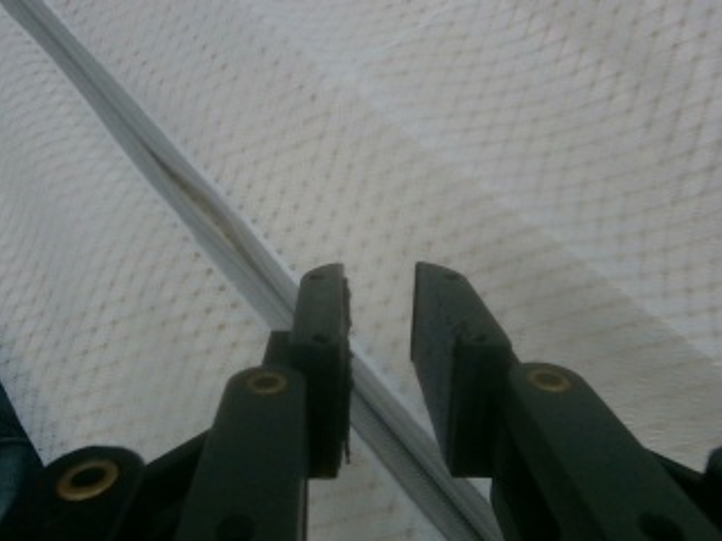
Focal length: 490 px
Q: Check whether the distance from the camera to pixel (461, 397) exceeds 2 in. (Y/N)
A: Y.
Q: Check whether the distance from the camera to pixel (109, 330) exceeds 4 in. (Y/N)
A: Y.
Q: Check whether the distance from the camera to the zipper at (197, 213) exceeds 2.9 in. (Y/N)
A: Y.
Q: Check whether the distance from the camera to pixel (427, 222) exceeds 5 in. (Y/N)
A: Y.
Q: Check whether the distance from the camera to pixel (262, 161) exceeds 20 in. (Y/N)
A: N.
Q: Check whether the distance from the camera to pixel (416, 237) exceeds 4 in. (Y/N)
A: Y.
